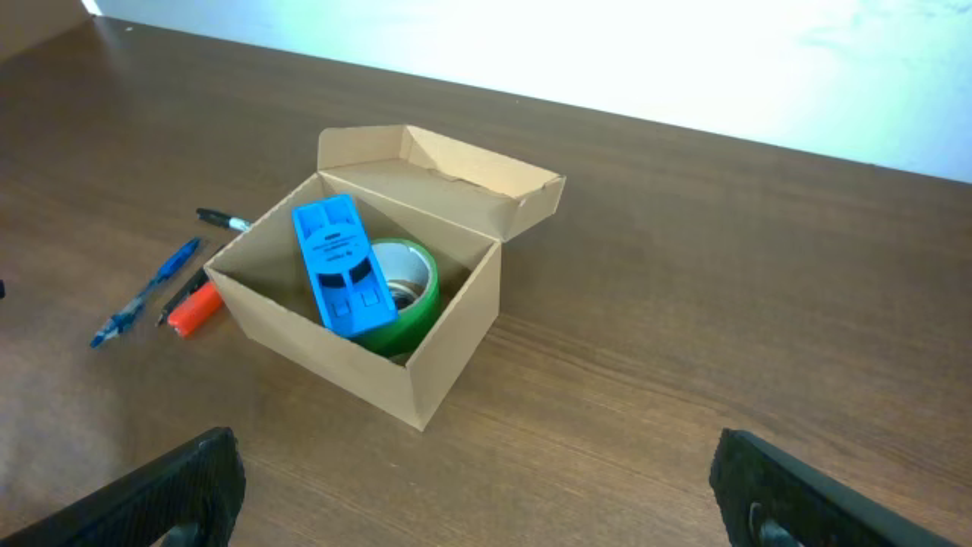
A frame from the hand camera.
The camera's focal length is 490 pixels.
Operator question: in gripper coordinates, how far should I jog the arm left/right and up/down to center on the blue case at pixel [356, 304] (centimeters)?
9.6 centimeters to the left, then 10.6 centimeters down
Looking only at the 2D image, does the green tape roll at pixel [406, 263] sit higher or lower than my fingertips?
Higher
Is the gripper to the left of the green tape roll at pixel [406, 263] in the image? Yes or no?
No
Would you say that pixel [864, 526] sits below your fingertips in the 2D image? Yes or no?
Yes
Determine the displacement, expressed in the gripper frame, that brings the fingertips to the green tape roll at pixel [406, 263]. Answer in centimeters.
6.8 centimeters to the left, then 10.1 centimeters down, then 32.3 centimeters forward
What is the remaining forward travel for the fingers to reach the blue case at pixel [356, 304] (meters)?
0.255 meters
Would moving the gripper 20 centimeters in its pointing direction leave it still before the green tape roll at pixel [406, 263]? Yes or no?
Yes
